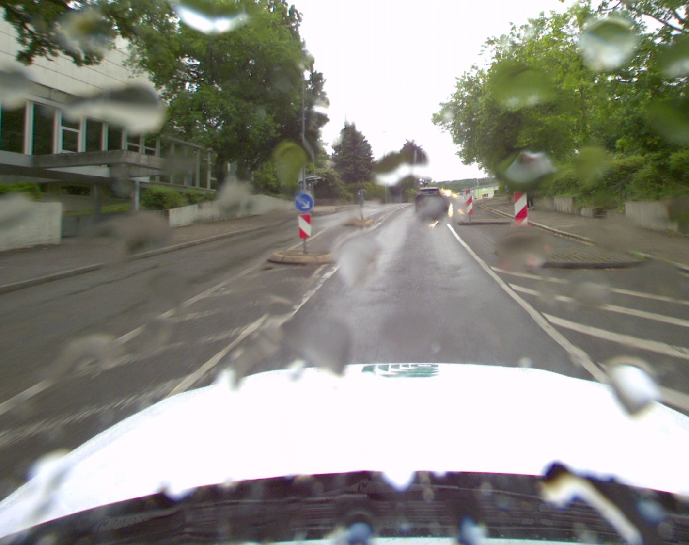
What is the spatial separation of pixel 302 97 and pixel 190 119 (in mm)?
7534

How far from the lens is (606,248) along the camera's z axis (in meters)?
9.56

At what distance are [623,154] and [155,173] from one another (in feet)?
68.4

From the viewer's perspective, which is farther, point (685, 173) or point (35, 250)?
point (35, 250)

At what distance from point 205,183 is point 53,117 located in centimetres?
1696

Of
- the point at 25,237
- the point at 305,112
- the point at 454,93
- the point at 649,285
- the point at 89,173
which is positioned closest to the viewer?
the point at 649,285

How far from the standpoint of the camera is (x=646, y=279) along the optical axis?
704 cm

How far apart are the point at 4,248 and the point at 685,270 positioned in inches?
605

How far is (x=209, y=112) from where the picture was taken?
2426cm

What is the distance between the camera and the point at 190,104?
903 inches

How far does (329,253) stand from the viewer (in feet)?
34.0

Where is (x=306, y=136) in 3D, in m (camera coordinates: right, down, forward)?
(-2.52, -9.39, 31.96)

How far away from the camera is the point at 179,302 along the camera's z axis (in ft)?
23.2

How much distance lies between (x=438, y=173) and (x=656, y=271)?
12.0 metres

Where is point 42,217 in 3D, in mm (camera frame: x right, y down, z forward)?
(-8347, -1643, 14042)

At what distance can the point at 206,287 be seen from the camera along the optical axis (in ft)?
26.2

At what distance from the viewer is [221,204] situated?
25450 millimetres

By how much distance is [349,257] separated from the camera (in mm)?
10632

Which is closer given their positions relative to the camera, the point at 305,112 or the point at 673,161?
the point at 673,161

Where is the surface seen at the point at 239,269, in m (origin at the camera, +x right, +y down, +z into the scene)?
(-2.14, -0.13, 10.25)

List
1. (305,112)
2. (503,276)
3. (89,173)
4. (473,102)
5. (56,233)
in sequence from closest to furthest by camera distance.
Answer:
(503,276) → (56,233) → (89,173) → (305,112) → (473,102)

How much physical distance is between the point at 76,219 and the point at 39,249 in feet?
29.2

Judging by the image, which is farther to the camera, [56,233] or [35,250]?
[56,233]
